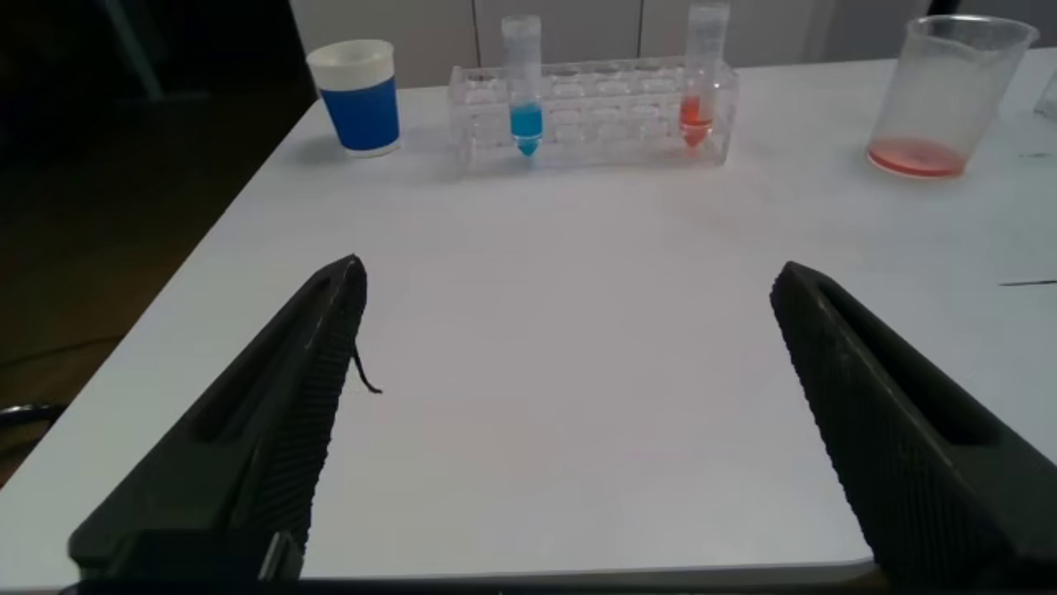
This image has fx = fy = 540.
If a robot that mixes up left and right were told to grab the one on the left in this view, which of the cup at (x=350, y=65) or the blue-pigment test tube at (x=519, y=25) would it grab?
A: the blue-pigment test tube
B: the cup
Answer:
A
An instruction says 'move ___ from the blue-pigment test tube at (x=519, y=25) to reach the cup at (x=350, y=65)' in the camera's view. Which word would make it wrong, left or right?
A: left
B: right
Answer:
B
